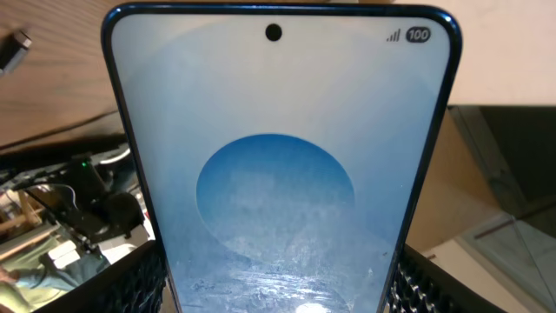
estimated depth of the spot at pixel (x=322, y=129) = 69 millimetres
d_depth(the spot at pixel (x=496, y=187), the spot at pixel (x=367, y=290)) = 828 millimetres
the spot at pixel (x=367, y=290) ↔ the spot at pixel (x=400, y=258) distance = 16 millimetres
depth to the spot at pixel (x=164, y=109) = 68 millimetres
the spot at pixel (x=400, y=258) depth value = 85 millimetres
